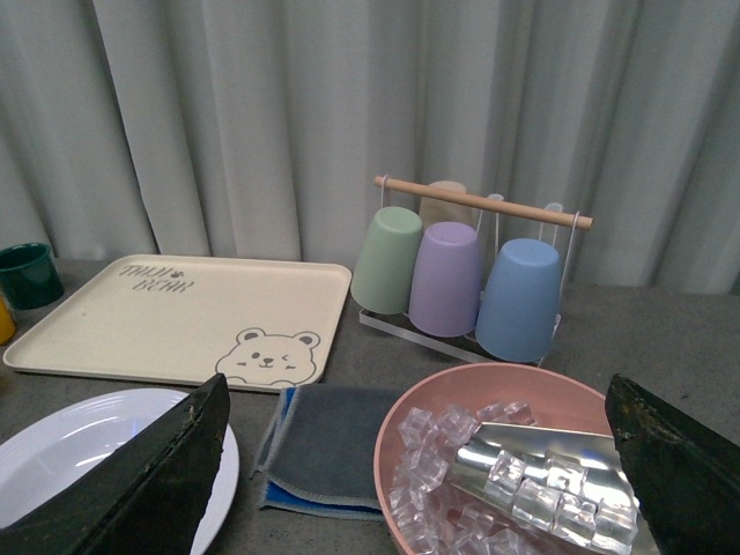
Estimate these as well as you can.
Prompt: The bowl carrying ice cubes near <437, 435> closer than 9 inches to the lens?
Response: no

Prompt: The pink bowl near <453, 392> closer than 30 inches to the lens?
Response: yes

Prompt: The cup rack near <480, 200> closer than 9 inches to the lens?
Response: no

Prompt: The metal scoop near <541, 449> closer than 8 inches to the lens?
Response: no

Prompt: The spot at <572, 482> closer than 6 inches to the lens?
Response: no

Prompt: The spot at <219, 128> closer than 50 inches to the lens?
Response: yes

